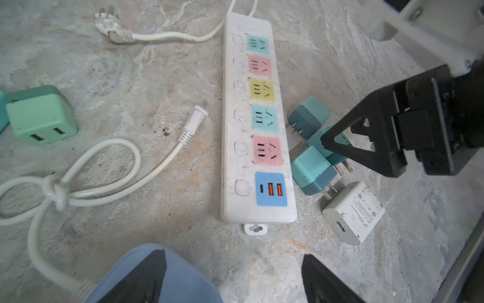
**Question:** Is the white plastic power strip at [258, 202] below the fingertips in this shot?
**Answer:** No

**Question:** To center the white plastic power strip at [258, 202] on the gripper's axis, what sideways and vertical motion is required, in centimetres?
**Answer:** Right by 2.3 centimetres, down by 2.8 centimetres

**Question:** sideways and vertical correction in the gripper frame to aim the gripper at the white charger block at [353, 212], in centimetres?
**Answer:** Right by 13.7 centimetres, down by 5.3 centimetres

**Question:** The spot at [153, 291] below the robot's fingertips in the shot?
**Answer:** Yes

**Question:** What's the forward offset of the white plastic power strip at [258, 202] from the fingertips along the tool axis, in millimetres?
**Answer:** 73 millimetres

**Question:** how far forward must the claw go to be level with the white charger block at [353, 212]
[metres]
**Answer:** 0.086 metres

